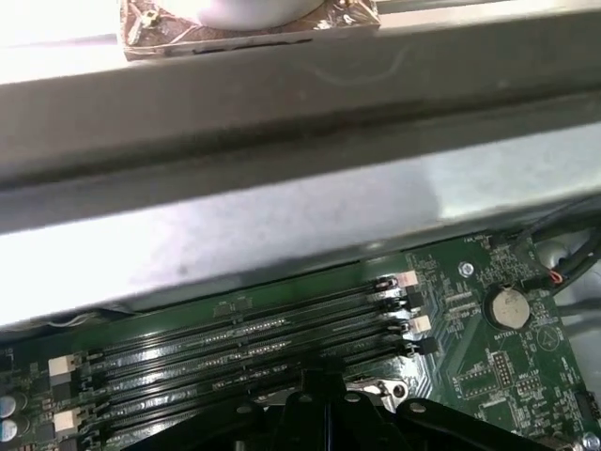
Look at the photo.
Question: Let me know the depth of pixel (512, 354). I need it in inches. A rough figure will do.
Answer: About 7 in.

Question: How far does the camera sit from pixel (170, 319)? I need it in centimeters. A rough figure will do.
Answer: 17 cm or so.

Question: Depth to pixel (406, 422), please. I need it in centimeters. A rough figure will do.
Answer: 11 cm, roughly.

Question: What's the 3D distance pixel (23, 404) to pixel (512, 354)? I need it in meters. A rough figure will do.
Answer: Somewhere around 0.23 m.

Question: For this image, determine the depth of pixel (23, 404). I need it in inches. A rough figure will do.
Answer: 6 in from the camera.

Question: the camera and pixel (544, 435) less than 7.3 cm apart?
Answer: no

